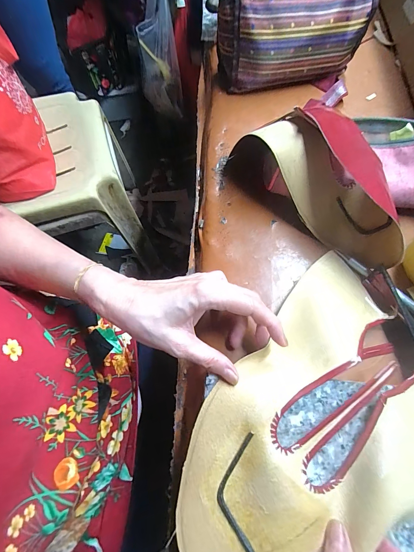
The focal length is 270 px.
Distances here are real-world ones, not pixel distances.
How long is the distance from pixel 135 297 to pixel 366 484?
0.223 meters

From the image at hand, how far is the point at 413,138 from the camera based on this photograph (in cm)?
29.1

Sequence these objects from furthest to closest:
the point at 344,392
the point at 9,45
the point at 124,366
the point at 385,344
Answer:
the point at 9,45, the point at 124,366, the point at 385,344, the point at 344,392

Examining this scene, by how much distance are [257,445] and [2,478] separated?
0.170m

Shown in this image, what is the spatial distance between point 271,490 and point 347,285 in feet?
0.619

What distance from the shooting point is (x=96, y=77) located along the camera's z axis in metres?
1.002

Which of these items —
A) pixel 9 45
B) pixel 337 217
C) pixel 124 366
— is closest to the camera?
pixel 337 217

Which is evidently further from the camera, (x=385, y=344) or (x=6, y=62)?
(x=6, y=62)

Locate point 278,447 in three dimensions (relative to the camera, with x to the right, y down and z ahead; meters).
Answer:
(0.054, 0.129, 0.217)

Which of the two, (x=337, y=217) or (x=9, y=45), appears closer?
(x=337, y=217)

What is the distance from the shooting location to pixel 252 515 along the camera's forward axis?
21.1cm

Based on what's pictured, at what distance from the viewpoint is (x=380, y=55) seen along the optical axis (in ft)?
1.381

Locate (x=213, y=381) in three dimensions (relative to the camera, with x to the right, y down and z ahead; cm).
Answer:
(0.6, 9.1, 24.8)

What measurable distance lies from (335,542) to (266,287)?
199 mm

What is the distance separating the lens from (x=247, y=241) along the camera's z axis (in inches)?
12.51

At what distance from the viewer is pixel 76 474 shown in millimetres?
254

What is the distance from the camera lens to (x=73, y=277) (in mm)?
241

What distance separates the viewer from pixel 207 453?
8.92 inches

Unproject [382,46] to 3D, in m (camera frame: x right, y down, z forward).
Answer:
(0.291, -0.381, 0.425)

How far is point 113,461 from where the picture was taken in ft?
1.087

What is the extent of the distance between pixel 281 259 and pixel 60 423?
265 mm

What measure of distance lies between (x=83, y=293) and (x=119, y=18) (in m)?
1.079
